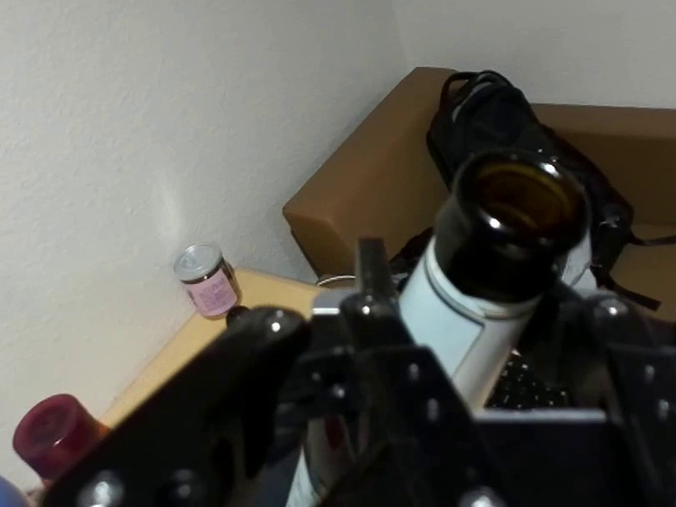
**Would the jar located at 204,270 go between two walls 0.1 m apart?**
Yes

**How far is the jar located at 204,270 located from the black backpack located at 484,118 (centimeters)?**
65.2

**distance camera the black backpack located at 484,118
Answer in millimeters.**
1264

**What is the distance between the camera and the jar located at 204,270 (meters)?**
1.031

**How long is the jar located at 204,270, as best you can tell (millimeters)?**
128

